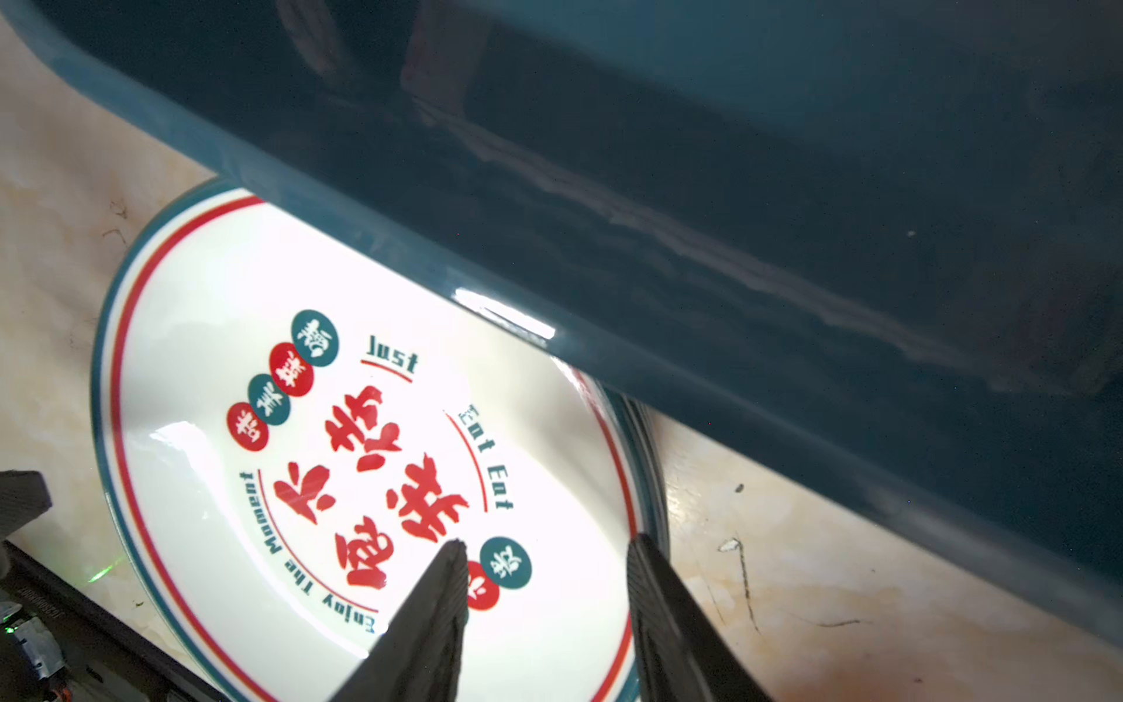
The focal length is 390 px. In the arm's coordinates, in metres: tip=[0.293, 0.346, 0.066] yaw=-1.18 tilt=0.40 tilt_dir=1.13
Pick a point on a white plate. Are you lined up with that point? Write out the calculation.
White plate: at (271, 349)
Where the gripper would land: (566, 494)
Error right in the image ≈ -0.110 m
Error up in the image ≈ 0.035 m
Image right, in the arm's axes = (cos(yaw), sin(yaw)) = (cos(-1.18), sin(-1.18)) = (0.381, -0.925)
Image up, in the arm's axes = (-sin(yaw), cos(yaw)) = (0.925, 0.381)
Move = error right · image right + error up · image up = -0.110 · (0.381, -0.925) + 0.035 · (0.925, 0.381) = (-0.010, 0.115) m
Target = tip + move = (0.293, 0.346) + (-0.010, 0.115) = (0.283, 0.461) m
Length of the move = √((-0.010)² + 0.115²) = 0.115 m
Lined up (within 0.02 m)? 0.115 ≥ 0.02, so no
